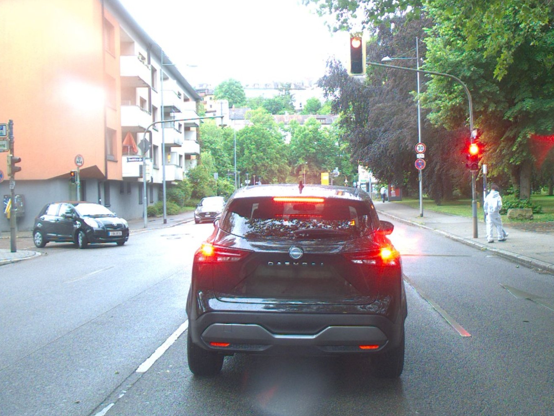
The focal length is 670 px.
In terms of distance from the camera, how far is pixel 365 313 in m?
5.13

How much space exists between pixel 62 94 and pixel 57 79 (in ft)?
2.41

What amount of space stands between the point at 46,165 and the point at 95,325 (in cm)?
2764

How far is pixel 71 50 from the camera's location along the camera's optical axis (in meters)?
34.0

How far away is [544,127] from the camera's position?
104 feet

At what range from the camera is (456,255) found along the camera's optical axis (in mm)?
17301

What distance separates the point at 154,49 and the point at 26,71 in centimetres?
1666

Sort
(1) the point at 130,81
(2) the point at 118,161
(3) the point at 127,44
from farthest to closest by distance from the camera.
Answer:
1. (3) the point at 127,44
2. (1) the point at 130,81
3. (2) the point at 118,161

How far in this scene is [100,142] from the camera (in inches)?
1369

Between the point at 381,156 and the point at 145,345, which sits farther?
the point at 381,156

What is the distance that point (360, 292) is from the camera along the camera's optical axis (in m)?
5.13

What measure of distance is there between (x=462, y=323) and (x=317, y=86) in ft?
187

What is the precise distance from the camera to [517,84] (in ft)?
108

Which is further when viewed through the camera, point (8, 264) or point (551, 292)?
point (8, 264)

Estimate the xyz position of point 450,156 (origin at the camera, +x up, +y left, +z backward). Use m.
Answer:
(3.85, -13.50, -51.61)

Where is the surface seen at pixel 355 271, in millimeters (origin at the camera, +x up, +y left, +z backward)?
(-456, -594, -5090)

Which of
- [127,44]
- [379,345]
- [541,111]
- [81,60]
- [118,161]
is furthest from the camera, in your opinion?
[127,44]

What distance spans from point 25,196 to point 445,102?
21.3 metres

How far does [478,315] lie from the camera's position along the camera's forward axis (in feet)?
28.5

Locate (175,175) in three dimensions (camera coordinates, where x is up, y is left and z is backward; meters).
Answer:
(2.44, 7.84, -53.35)

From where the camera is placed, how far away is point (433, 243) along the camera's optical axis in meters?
20.9

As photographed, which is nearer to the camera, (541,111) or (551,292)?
(551,292)

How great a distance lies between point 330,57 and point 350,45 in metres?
40.6
